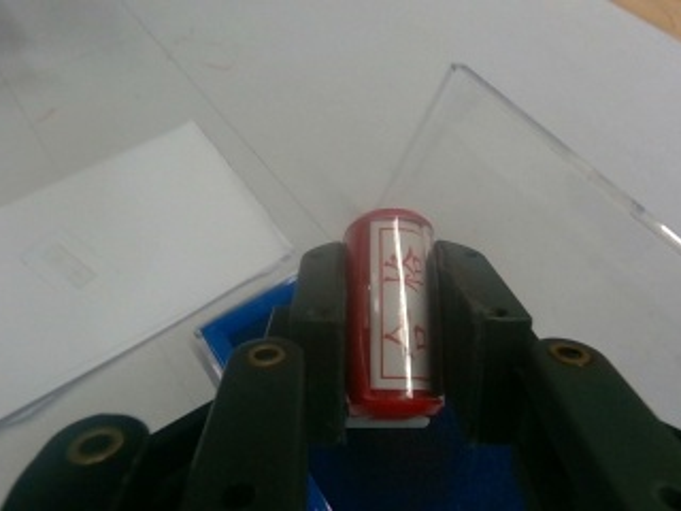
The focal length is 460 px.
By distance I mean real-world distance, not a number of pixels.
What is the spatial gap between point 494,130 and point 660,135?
7.12 inches

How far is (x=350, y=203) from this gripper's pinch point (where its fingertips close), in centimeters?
13.2

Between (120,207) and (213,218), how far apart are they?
1.88 inches

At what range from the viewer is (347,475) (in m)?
0.159

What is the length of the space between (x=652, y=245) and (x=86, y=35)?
1.194 ft

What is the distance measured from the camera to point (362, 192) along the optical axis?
0.244 meters

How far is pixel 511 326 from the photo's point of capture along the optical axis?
2.82 inches

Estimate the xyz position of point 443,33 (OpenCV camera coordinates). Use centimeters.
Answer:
(7.2, -15.6, 32.1)

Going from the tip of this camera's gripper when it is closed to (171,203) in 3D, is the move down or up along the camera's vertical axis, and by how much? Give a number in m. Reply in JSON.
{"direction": "up", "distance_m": 0.033}

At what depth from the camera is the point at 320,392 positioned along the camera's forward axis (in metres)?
0.075

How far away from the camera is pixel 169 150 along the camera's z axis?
0.254 meters

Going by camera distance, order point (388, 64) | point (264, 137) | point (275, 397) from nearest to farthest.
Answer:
1. point (275, 397)
2. point (264, 137)
3. point (388, 64)

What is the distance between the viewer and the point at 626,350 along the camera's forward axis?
0.202 m

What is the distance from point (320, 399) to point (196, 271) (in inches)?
6.05

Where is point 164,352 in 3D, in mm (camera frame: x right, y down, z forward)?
(-73, 41, 195)

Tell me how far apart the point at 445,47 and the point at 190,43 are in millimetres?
171

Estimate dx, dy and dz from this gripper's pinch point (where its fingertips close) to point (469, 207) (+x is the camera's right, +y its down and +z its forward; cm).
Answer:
(5.5, -3.1, 12.1)

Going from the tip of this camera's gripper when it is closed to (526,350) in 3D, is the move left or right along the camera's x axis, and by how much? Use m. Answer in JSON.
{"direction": "right", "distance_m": 0.018}

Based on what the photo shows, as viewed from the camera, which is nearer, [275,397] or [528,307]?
[275,397]

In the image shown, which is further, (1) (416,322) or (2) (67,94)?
(2) (67,94)

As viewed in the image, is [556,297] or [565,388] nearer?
[565,388]

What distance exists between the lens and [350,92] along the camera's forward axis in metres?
0.285

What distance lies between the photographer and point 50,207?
0.759ft

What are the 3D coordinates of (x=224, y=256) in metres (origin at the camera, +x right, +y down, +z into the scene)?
(-0.054, 0.000, 0.219)

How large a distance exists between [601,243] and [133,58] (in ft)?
0.975

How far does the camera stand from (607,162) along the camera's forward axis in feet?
0.858

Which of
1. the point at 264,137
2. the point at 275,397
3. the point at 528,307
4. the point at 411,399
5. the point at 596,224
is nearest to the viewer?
the point at 275,397
